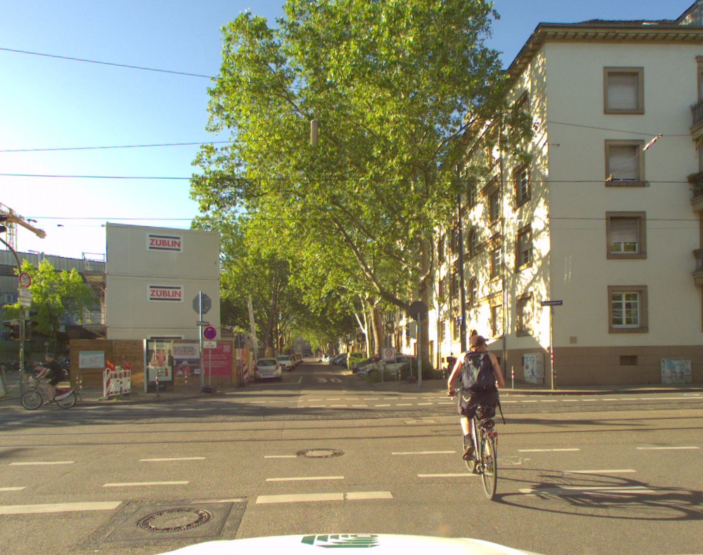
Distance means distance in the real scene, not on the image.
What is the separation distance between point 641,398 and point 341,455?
12.9 m

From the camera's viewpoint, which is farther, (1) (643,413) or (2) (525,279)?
(2) (525,279)

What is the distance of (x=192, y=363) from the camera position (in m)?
24.4

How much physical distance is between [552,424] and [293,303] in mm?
63562

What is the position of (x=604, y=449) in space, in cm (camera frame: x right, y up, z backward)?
(394, -267, -716)

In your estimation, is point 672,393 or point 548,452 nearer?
point 548,452

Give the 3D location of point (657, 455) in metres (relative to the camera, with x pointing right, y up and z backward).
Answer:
(4.53, -2.62, -6.83)

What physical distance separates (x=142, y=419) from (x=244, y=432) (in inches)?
162

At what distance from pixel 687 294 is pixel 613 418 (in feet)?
45.3

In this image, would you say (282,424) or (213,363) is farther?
(213,363)

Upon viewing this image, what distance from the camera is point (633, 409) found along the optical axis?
12.3 metres

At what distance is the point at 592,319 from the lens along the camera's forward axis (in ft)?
67.8

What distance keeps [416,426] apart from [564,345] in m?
12.9

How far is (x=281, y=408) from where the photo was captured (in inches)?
558

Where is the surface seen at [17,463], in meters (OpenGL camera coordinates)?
(-5.09, -2.77, -6.57)

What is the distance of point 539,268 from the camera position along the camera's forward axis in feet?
71.9

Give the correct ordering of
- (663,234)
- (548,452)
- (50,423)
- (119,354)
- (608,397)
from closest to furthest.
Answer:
(548,452)
(50,423)
(608,397)
(663,234)
(119,354)

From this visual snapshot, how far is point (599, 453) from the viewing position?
22.6 feet

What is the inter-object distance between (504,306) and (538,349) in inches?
163

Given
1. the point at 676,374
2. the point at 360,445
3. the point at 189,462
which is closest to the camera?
the point at 189,462

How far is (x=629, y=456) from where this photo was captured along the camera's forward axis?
22.1 feet

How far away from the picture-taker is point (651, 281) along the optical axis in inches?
834

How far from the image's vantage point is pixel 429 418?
11033mm
